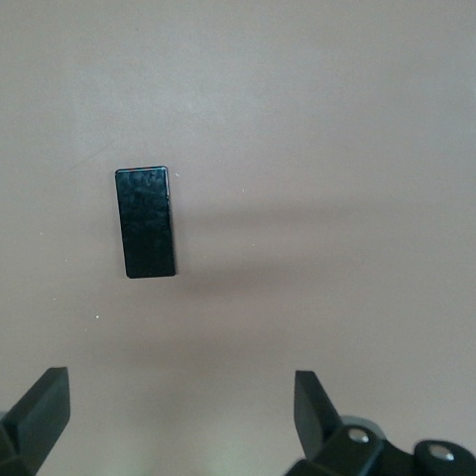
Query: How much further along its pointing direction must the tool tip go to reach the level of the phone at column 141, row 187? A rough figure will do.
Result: 15 in.
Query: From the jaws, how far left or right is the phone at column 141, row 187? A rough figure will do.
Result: Left: 3 in.
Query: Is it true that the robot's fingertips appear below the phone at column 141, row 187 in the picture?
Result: Yes.
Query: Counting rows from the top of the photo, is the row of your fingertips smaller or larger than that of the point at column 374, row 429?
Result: Smaller.
